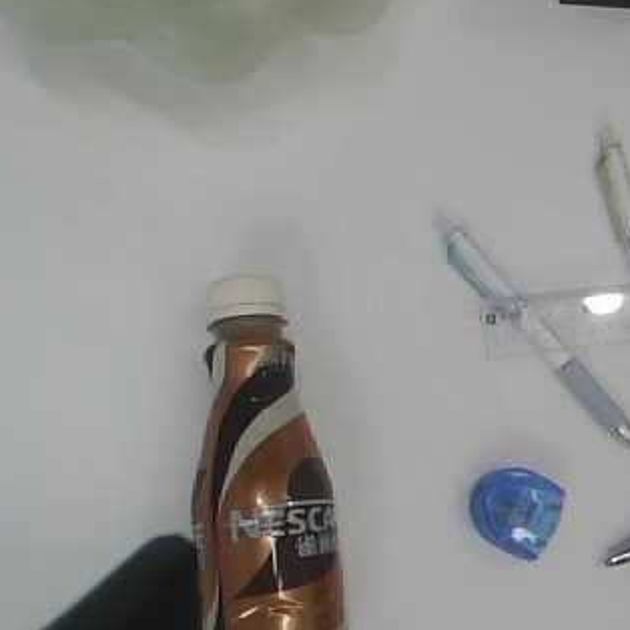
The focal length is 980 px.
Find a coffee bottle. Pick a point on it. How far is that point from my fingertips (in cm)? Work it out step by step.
Where the fingertips would meet: pixel (452, 603), depth ≈ 12.0 cm
Coffee bottle: pixel (267, 500), depth ≈ 37.7 cm
Ahead = object depth - fingertip depth = 37.7 - 12.0 = 25.7 cm
Right of the fingertips ≈ -6.6 cm
Down from the fingertips ≈ 2.8 cm
Straight-line distance = √(ahead² + right² + down²) = √(25.7² + (-6.6)² + 2.8²) = 26.7 cm
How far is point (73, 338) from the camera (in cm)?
42.3
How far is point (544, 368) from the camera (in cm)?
47.5
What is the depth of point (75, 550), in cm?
40.8
